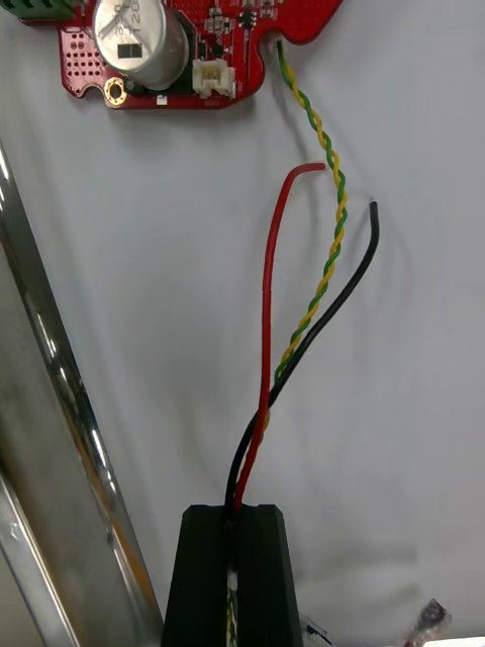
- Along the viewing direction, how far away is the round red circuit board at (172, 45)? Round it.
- The depth is 8 cm.
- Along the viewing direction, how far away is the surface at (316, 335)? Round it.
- The depth is 12 cm.
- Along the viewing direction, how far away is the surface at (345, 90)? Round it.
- The depth is 10 cm.
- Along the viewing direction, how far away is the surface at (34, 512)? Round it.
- The depth is 11 cm.
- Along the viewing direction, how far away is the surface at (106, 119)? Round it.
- The depth is 10 cm.
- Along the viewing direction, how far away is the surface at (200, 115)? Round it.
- The depth is 10 cm.
